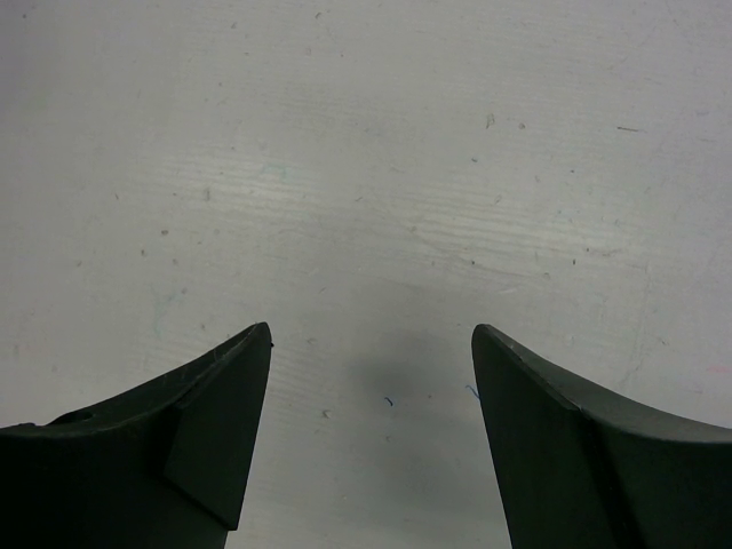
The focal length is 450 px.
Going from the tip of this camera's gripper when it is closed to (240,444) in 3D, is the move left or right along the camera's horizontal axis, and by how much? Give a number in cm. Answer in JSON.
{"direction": "left", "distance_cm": 3.4}

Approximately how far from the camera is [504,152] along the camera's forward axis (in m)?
0.21

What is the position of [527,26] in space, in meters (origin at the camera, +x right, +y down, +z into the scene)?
(0.073, -0.122, 0.212)

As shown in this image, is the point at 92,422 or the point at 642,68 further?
the point at 642,68

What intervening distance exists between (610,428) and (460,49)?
199 mm

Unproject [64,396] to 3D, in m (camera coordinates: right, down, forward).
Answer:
(-0.162, 0.060, 0.232)

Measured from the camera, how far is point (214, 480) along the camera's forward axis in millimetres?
98

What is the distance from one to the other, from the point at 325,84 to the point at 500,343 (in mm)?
161

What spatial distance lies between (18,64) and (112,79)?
0.06 meters

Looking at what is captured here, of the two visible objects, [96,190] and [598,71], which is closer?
[598,71]

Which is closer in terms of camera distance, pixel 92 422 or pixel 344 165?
pixel 92 422

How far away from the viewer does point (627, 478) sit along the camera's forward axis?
6.0cm

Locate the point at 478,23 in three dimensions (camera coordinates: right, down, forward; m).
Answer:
(0.050, -0.124, 0.215)

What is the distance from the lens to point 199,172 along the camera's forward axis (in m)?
0.23

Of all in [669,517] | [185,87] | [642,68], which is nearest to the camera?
[669,517]

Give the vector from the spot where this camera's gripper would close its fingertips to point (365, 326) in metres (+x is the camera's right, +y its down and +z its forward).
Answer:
(-0.003, 0.004, 0.067)

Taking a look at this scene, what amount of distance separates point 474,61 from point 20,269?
10.16 inches

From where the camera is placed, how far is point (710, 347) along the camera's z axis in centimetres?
20.0

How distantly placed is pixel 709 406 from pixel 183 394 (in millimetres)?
221

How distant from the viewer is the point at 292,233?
222 mm

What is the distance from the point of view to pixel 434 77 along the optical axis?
0.710ft

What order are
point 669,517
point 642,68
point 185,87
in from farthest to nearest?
point 185,87 → point 642,68 → point 669,517

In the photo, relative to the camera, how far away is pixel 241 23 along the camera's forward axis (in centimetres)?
22.8

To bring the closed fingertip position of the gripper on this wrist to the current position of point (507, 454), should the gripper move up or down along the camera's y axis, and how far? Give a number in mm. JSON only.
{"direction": "down", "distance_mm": 26}

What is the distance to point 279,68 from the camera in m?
0.23

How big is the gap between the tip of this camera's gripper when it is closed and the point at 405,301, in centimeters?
6.8

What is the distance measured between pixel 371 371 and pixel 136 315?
12.4cm
